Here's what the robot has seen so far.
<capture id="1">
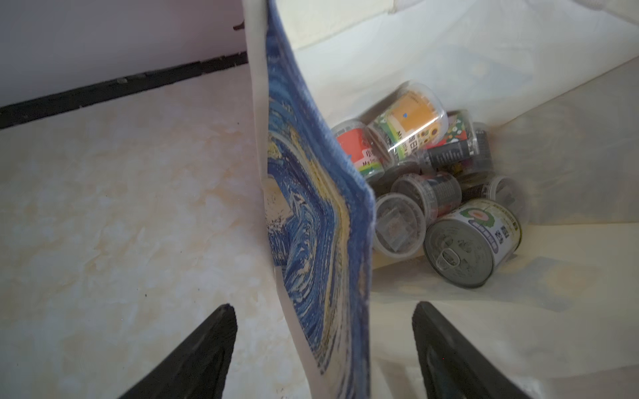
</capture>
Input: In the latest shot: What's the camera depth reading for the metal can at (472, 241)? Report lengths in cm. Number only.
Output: 23.6
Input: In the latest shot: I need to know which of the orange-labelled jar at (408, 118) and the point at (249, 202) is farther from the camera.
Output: point at (249, 202)
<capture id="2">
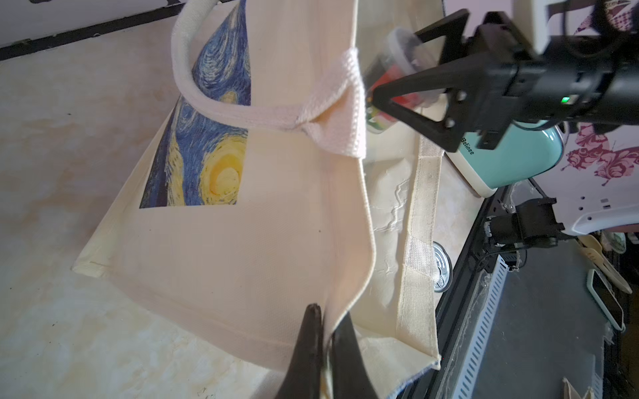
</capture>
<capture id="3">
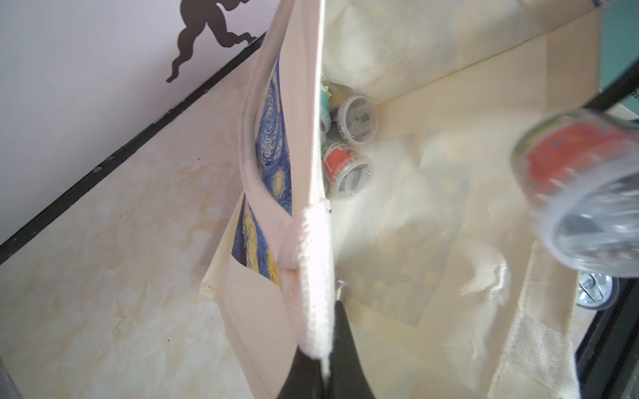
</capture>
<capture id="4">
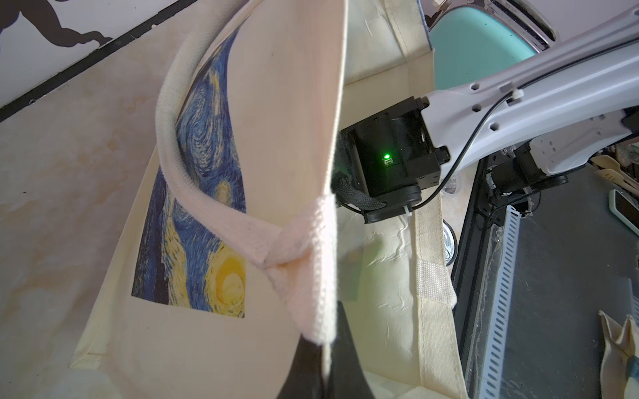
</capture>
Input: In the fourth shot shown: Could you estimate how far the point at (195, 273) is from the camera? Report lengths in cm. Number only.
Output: 17.4
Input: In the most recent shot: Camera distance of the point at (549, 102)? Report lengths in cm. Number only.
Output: 16.3
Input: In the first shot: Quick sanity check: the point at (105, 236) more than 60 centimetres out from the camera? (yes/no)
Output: no
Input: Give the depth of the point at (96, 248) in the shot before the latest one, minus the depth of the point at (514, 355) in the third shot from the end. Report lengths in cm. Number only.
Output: -11.6
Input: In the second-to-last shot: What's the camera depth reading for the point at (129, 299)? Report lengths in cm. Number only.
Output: 33.1
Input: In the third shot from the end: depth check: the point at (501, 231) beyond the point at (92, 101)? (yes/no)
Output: yes
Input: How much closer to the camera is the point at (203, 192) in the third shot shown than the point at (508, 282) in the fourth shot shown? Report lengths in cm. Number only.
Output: 6.8
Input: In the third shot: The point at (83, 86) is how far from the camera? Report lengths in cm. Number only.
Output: 32.6
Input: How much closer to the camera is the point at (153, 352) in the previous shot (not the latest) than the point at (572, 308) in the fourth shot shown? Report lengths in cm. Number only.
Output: 15.0
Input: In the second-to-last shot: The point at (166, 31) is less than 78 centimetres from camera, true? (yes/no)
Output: yes
